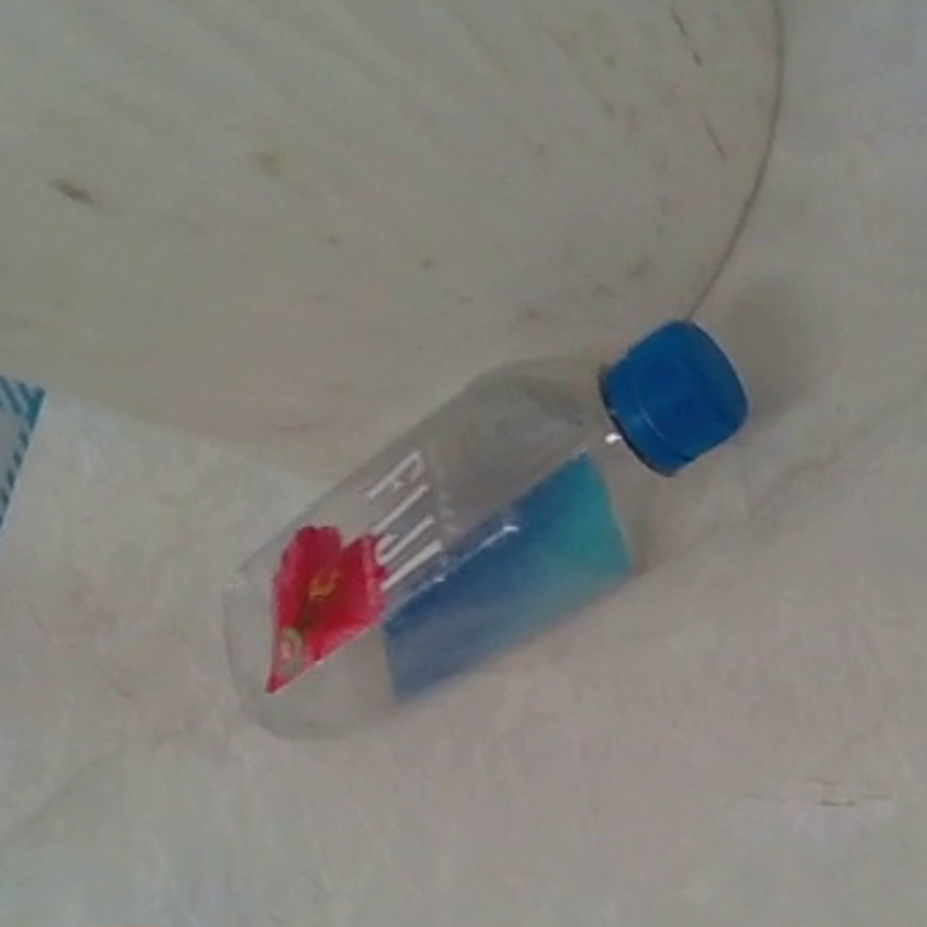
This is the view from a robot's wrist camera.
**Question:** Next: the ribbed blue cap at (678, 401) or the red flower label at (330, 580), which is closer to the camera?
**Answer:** The ribbed blue cap is closer to the camera.

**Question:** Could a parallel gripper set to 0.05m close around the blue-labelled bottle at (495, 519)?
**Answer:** no

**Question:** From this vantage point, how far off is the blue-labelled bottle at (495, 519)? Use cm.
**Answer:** About 25.2cm from the camera.

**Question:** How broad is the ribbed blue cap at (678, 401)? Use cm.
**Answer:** It measures about 3.0cm.

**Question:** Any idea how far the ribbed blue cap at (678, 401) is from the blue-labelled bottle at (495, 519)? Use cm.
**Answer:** Roughly 5.0cm.

